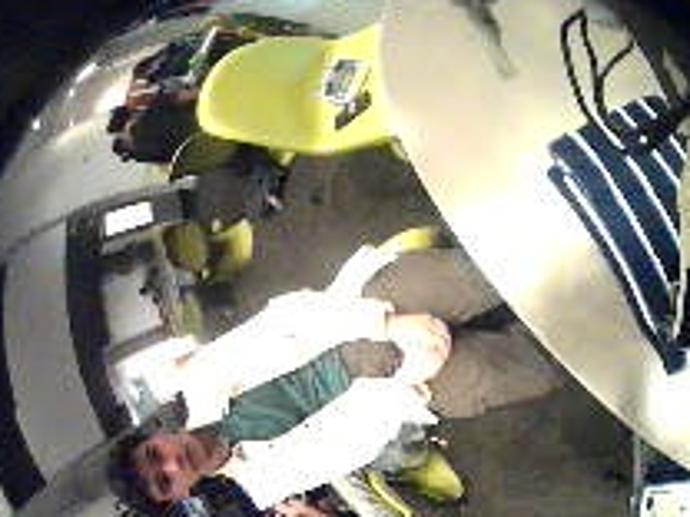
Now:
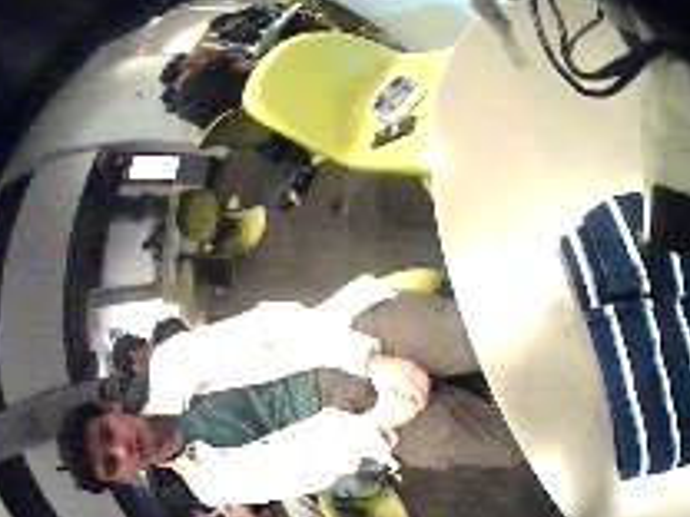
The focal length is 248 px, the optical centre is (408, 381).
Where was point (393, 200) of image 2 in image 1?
[369, 174]
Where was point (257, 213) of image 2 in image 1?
[242, 228]
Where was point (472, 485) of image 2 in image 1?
[513, 434]
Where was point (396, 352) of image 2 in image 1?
[410, 310]
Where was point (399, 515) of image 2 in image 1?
[449, 479]
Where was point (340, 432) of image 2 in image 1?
[375, 396]
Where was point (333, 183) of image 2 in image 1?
[308, 176]
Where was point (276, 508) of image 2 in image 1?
[331, 493]
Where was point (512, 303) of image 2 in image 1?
[500, 215]
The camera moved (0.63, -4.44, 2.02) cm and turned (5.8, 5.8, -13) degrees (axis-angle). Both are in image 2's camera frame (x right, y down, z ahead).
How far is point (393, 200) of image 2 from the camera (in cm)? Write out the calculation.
Same point in image 1: (369, 174)
Lens distortion: too large to triangulate
Depth by eye ≈ 109.9 cm
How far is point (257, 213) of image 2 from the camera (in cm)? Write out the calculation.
Same point in image 1: (242, 228)
Lens distortion: too large to triangulate
Depth by eye ≈ 182.7 cm
